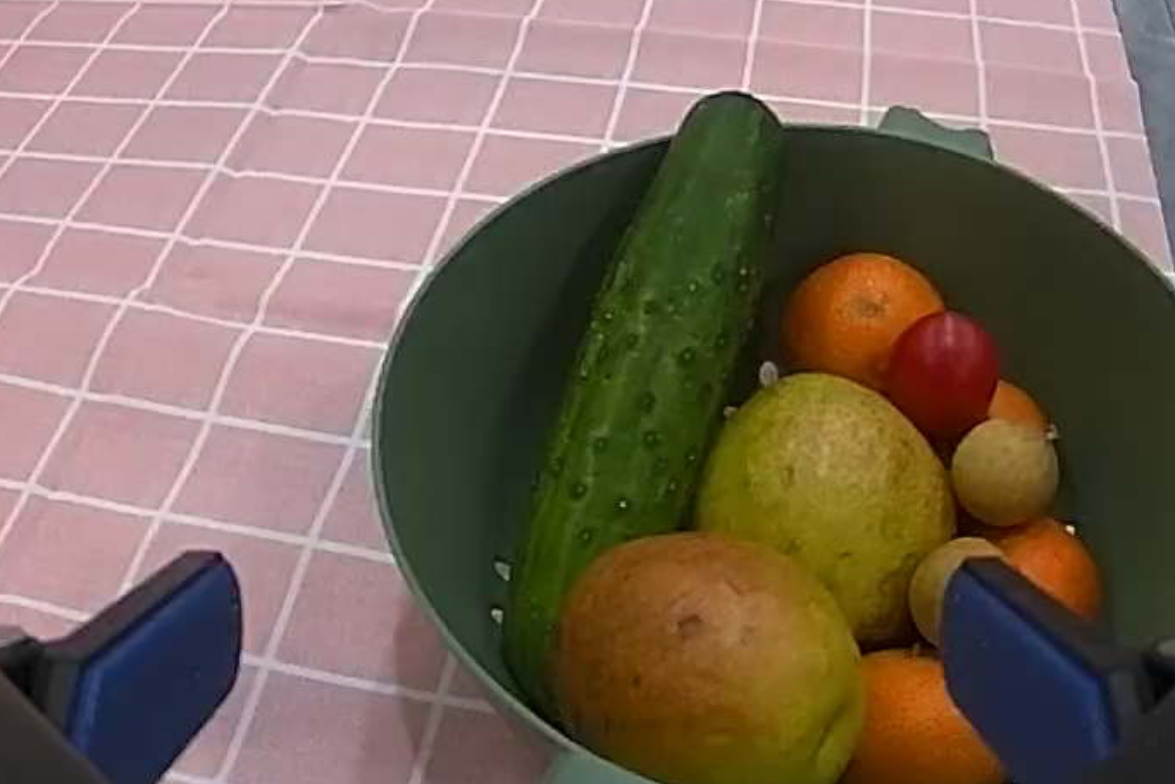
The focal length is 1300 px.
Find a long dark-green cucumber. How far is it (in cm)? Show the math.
Location: (658, 374)
Endpoints: (561, 388), (714, 439)
Size in the image = √((714 − 561)² + (439 − 388)²) = 161 px
Physical size ≈ 3.8 cm
Distance = focal length × physical size ÷ size in the image = 1300 × 3.8 ÷ 161 = 30.7 cm
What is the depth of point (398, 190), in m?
0.459
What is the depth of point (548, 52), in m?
0.524
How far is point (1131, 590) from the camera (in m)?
0.286
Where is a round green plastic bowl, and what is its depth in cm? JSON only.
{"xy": [1167, 314], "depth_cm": 29.8}
